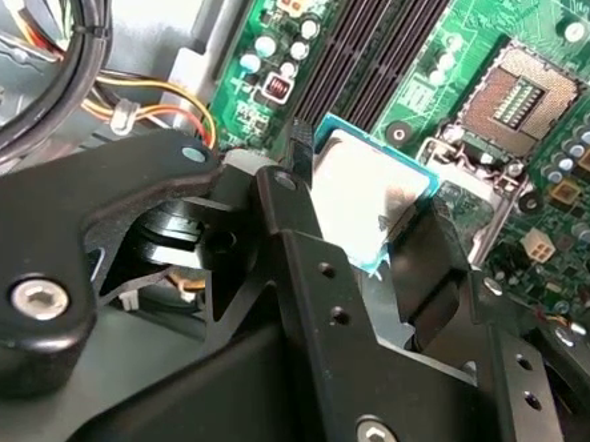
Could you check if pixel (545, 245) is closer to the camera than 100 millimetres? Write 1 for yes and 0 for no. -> 0
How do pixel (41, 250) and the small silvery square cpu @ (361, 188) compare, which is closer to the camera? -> Pixel (41, 250), I think.
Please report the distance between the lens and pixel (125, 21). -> Its depth is about 233 millimetres.
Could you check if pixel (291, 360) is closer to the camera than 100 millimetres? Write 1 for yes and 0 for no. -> 1
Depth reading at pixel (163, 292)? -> 302 millimetres, roughly.
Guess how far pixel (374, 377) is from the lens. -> Depth: 72 millimetres.
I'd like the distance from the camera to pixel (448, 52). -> It's about 208 millimetres away.
